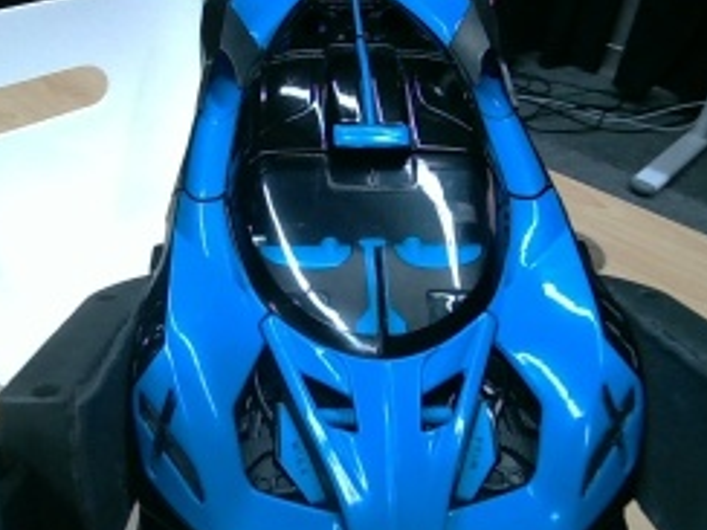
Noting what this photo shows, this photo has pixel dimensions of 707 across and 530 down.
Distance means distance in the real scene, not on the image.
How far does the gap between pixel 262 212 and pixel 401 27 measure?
0.036 meters

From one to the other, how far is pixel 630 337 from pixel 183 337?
0.055m

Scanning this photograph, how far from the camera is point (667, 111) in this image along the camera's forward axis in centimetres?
194.0

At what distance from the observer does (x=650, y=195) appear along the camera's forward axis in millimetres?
1668

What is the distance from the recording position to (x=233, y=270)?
0.250 feet

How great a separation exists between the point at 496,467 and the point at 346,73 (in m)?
0.055

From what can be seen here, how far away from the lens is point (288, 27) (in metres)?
0.092

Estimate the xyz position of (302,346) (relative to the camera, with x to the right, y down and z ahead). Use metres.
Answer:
(-0.006, 0.009, 0.071)

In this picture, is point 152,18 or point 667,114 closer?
point 152,18

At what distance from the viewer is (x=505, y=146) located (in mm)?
86

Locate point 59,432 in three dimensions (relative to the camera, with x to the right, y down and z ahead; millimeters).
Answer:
(-29, 16, 60)

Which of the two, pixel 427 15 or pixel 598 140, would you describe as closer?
pixel 427 15

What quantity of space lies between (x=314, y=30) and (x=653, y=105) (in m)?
2.179

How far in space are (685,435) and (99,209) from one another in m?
0.347

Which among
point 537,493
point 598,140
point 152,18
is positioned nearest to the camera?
point 537,493

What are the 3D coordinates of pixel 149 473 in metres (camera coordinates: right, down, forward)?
(-0.023, 0.024, 0.070)

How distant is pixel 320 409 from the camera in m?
0.069

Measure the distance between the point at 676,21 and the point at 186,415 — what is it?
2.226 meters

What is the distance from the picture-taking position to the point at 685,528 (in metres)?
0.075

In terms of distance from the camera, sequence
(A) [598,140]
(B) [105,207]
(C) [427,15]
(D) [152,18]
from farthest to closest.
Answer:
(A) [598,140] → (B) [105,207] → (D) [152,18] → (C) [427,15]

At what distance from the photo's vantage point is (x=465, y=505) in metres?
0.068

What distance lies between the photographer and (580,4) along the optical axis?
207.4 centimetres

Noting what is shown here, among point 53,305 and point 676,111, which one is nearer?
point 53,305
